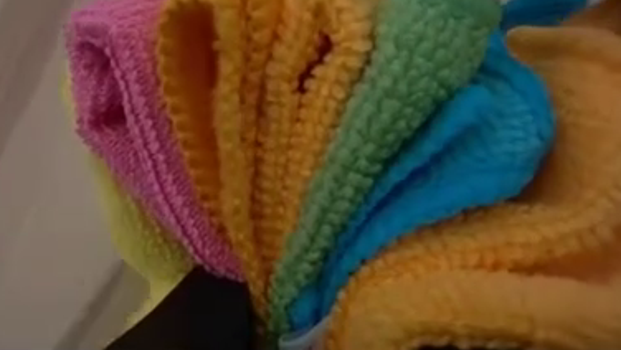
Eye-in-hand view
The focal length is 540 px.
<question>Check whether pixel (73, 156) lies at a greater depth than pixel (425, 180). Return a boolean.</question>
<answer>true</answer>
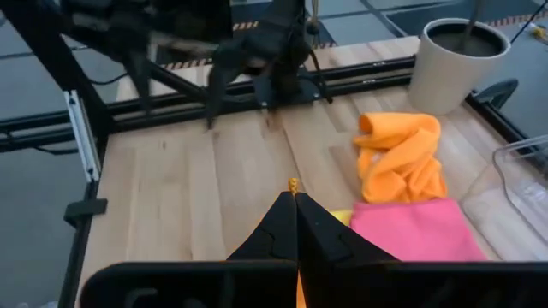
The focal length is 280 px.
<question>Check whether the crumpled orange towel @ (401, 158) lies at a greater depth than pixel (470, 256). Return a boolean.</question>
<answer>true</answer>
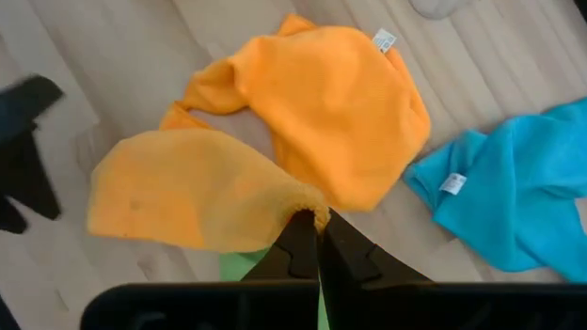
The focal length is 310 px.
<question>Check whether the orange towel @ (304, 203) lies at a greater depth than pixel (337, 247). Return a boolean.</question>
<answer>true</answer>
